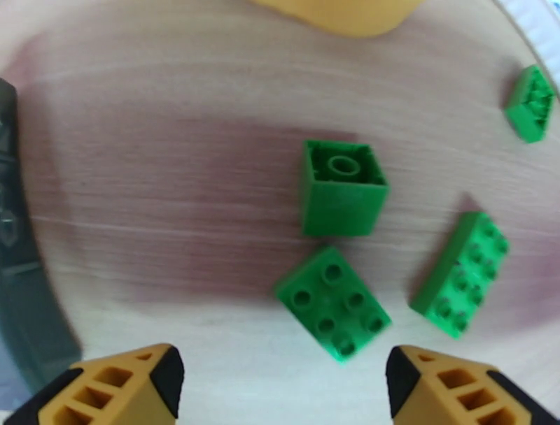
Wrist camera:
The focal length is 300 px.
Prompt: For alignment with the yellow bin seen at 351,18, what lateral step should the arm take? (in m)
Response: right 0.030

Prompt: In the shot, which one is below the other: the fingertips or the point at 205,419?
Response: the point at 205,419

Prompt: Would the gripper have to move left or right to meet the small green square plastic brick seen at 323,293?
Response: right

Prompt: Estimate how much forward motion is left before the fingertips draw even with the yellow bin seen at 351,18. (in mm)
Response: 83

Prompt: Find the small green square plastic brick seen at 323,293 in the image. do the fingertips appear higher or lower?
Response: lower

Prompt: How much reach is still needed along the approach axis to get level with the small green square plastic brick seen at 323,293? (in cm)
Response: 3.3

